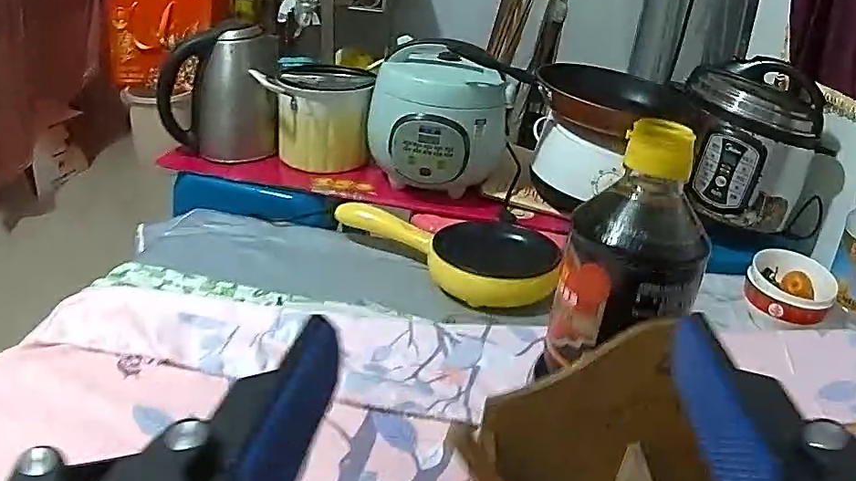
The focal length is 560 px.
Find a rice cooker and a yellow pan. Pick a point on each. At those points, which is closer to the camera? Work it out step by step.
Rice cooker: at (438, 110), depth ≈ 78.5 cm
Yellow pan: at (488, 266), depth ≈ 59.6 cm
Compare the depths: 59.6 < 78.5
Closer: yellow pan
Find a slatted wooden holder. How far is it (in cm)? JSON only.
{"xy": [559, 435], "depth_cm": 22.8}
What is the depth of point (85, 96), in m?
1.529
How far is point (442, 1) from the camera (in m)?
2.243
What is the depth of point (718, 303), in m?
0.624
